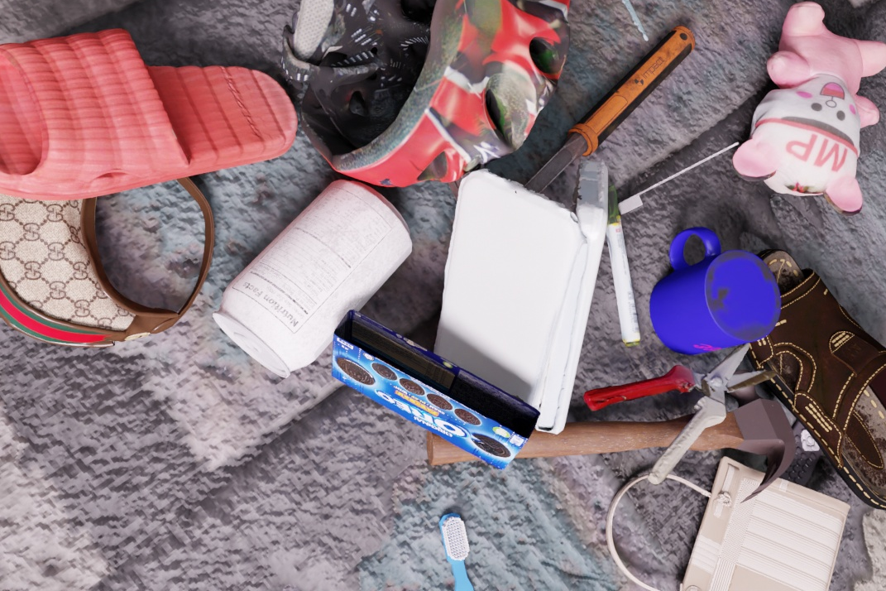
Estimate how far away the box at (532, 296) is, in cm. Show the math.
Edges: (585, 161), (540, 431)
Actual size parallel to the image plane ≈ 19.8 cm
Apparent size = √((585 − 540)² + (431 − 161)²) = 274 px
Focal length ≈ 760 px
Depth = focal length × actual size / apparent size = 760 × 19.8 / 274 = 54.9 cm
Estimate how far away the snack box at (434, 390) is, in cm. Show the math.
Edges: (333, 337), (526, 441)
Actual size parallel to the image plane ≈ 15.7 cm
Apparent size = √((526 − 333)² + (441 − 337)²) = 219 px
Depth = focal length × actual size / apparent size = 760 × 15.7 / 219 = 54.5 cm
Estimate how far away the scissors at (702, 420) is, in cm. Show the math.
Edges: (649, 482), (775, 372)
Actual size parallel to the image plane ≈ 14.1 cm
Apparent size = √((775 − 649)² + (482 − 372)²) = 167 px
Depth = focal length × actual size / apparent size = 760 × 14.1 / 167 = 64.2 cm
